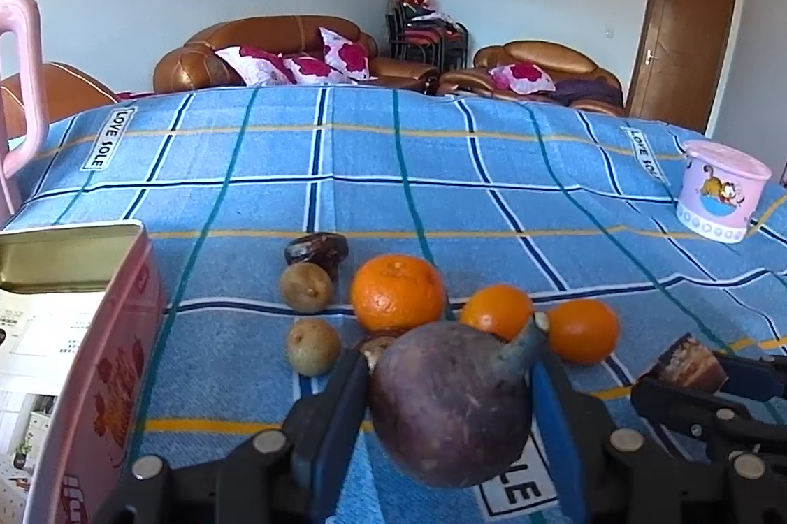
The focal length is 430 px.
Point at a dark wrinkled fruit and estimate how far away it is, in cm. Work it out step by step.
Position in the image: (322, 248)
Edges: (291, 241), (343, 260)
Size in pixels = √((343 - 291)² + (260 - 241)²) = 55 px
Physical size ≈ 3.2 cm
Depth = focal length × physical size / size in pixels = 430 × 3.2 / 55 = 25.0 cm
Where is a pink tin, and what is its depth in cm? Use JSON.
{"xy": [723, 185], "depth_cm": 35.3}
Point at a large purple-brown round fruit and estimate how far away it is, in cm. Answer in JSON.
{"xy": [446, 390], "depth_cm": 9.8}
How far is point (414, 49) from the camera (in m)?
3.688
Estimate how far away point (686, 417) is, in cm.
13.6
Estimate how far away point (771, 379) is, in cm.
14.4
